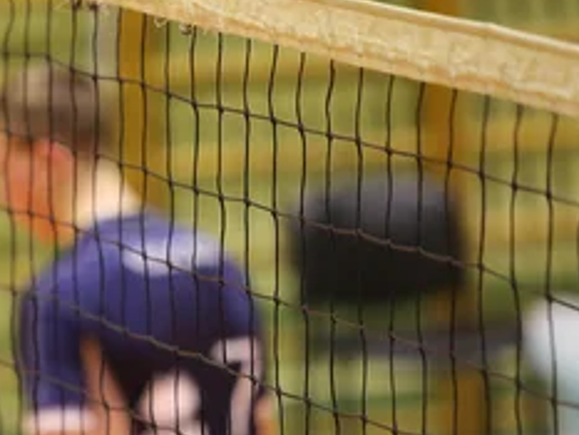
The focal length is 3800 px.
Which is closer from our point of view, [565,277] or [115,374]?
[115,374]

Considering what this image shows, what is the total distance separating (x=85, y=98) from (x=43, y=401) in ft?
2.00

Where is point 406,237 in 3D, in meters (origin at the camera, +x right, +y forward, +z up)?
(0.42, 13.70, -0.07)

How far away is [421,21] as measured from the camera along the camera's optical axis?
13.8ft

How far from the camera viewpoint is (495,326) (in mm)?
14281

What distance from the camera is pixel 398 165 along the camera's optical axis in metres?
15.7

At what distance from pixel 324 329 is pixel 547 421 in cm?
124

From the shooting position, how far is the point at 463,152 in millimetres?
15619

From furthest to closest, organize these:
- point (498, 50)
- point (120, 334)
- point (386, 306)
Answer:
point (386, 306) → point (120, 334) → point (498, 50)

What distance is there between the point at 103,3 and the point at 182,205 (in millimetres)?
10925

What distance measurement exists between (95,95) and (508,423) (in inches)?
412

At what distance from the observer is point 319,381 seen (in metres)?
15.5

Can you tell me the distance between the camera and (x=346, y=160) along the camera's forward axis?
15.7 metres

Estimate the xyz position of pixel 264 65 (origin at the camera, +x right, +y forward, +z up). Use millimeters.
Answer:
(-102, 15602, 620)

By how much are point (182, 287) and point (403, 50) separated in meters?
1.21

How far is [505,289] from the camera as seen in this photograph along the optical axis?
16.3 metres

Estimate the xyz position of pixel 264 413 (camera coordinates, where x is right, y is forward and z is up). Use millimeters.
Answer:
(-37, 5638, -291)

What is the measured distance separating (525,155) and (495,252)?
1.50 feet

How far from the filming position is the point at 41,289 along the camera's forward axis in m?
5.47

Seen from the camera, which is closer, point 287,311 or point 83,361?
point 83,361

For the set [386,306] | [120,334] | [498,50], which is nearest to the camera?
[498,50]

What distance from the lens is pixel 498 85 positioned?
408cm

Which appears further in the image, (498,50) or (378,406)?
(378,406)
